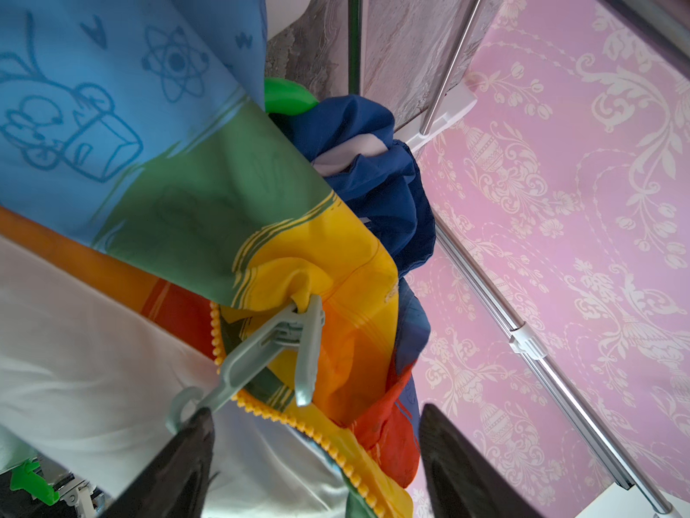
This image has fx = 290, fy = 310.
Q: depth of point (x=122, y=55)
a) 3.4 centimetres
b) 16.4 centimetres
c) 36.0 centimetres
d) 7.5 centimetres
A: d
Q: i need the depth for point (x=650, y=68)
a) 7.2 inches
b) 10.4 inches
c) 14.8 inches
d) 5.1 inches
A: c
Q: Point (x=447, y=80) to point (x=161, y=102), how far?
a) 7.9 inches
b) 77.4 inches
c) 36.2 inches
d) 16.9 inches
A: d
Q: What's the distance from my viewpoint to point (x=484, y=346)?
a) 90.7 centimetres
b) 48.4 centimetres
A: a
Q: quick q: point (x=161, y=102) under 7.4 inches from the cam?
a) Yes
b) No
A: a
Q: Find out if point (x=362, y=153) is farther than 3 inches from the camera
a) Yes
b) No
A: a
